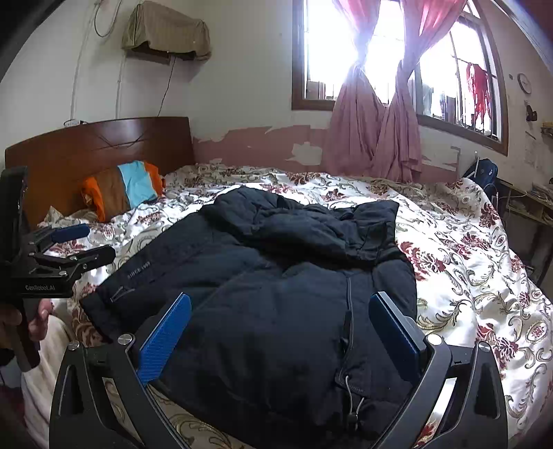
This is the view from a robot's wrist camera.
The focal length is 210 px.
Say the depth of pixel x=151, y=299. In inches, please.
9.7

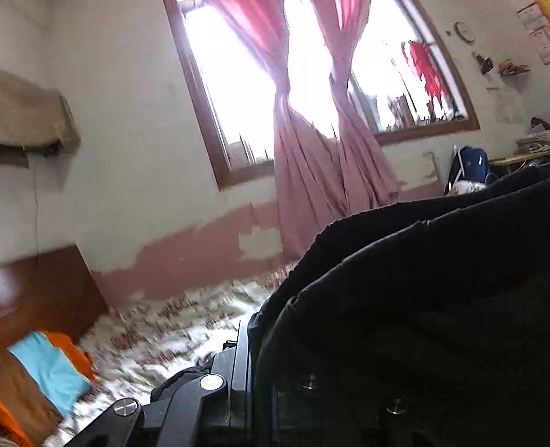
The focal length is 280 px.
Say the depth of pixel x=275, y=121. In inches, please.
53.7

